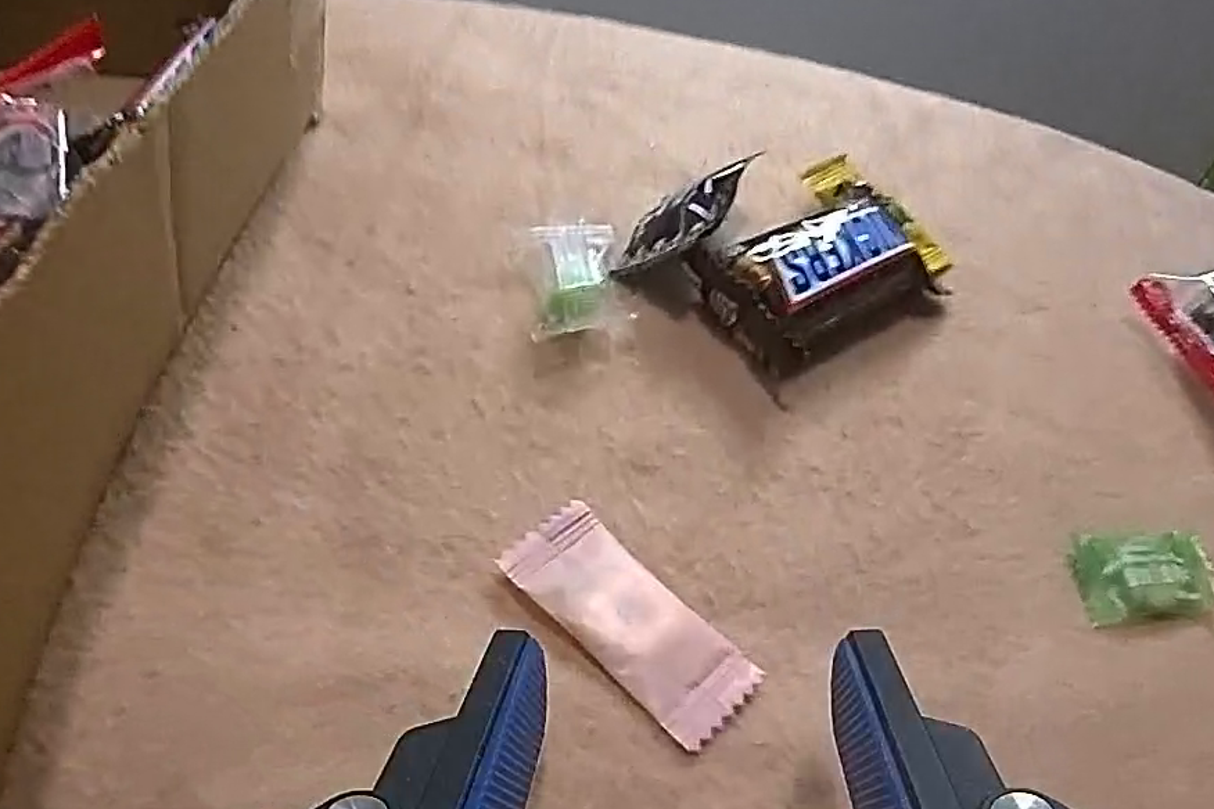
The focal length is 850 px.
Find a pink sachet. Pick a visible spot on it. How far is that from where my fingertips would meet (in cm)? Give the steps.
Where the fingertips would meet: at (689, 658), depth ~ 13.1 cm
Pink sachet: at (570, 567), depth ~ 15.4 cm
Ahead = object depth - fingertip depth = 15.4 - 13.1 = 2.3 cm
Right of the fingertips ~ -2.2 cm
Down from the fingertips ~ -1.1 cm
Total distance = sqrt(ahead**2 + right**2 + down**2) = sqrt(2.3**2 + (-2.2)**2 + (-1.1)**2) = 3.4 cm
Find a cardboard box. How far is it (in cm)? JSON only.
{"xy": [31, 435], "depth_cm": 9.9}
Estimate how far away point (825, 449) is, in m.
0.192
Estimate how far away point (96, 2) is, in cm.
18.7
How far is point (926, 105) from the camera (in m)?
0.316
